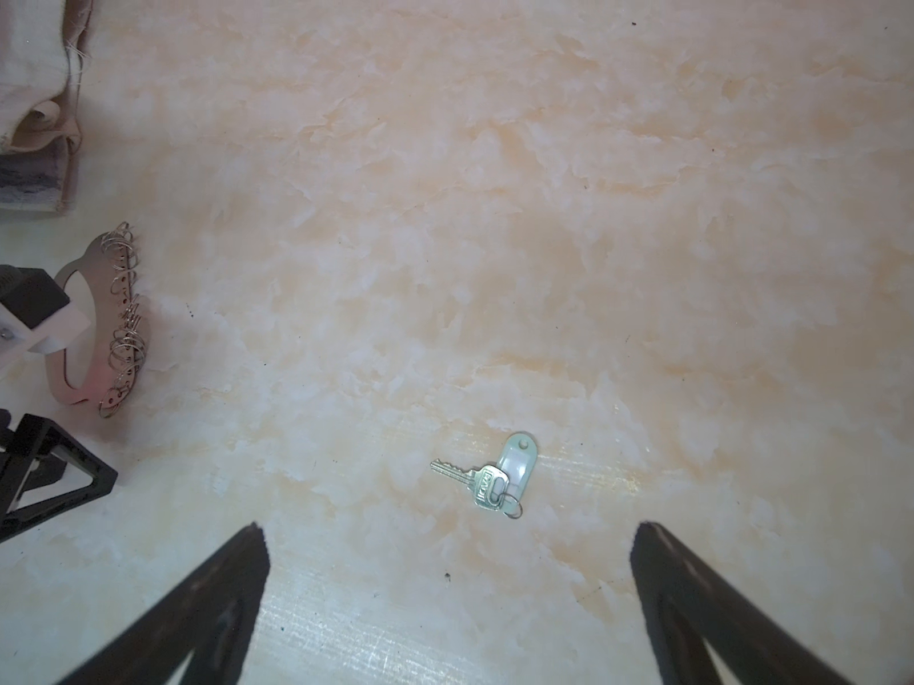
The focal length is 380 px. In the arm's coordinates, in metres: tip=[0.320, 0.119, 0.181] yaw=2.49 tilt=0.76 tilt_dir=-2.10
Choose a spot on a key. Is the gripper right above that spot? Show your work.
Key: pixel (478, 482)
Spot straight below the gripper: (478, 489)
Offset right in the picture ≈ 0.001 m
Offset up in the picture ≈ 0.004 m
Picture right, in the arm's axes = (cos(yaw), sin(yaw)) = (cos(2.49), sin(2.49)) = (-0.795, 0.606)
Picture up, in the arm's axes = (-sin(yaw), cos(yaw)) = (-0.606, -0.795)
Move = offset right × picture right + offset up × picture up = 0.001 × (-0.795, 0.606) + 0.004 × (-0.606, -0.795) = (-0.003, -0.003) m
New position = tip + move = (0.320, 0.119) + (-0.003, -0.003) = (0.317, 0.116) m
Distance to move = √((-0.003)² + (-0.003)²) = 0.004 m
Lined up (within 0.02 m)? 0.004 < 0.02, so yes
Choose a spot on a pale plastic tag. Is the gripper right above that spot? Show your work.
Pale plastic tag: pixel (518, 462)
Spot straight below the gripper: (478, 489)
Offset right in the picture ≈ 0.027 m
Offset up in the picture ≈ 0.016 m
Picture right, in the arm's axes = (cos(yaw), sin(yaw)) = (cos(2.49), sin(2.49)) = (-0.795, 0.606)
Picture up, in the arm's axes = (-sin(yaw), cos(yaw)) = (-0.606, -0.795)
Move = offset right × picture right + offset up × picture up = 0.027 × (-0.795, 0.606) + 0.016 × (-0.606, -0.795) = (-0.031, 0.004) m
New position = tip + move = (0.320, 0.119) + (-0.031, 0.004) = (0.289, 0.123) m
Distance to move = √((-0.031)² + 0.004²) = 0.031 m
Lined up (within 0.02 m)? 0.031 ≥ 0.02, so no
